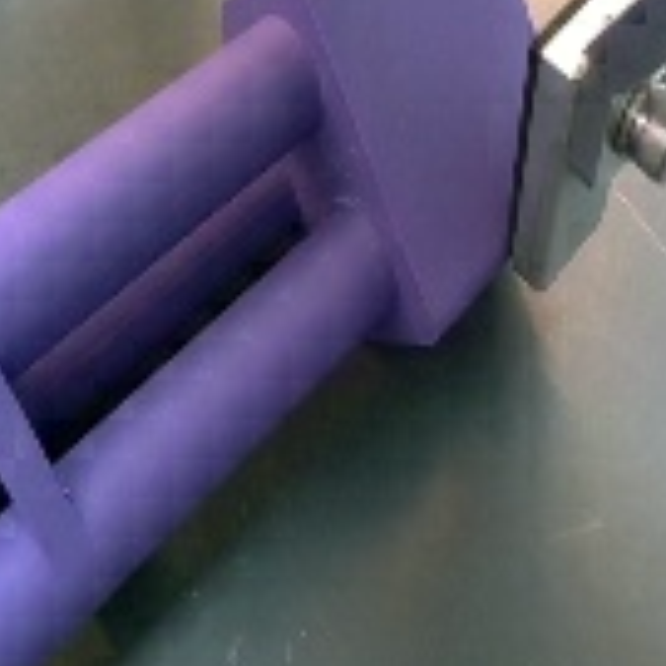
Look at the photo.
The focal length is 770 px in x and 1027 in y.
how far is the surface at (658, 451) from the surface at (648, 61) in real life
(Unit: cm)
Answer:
5.8 cm
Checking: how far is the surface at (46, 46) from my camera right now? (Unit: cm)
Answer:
18.5 cm
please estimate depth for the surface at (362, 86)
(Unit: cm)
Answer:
12.4 cm
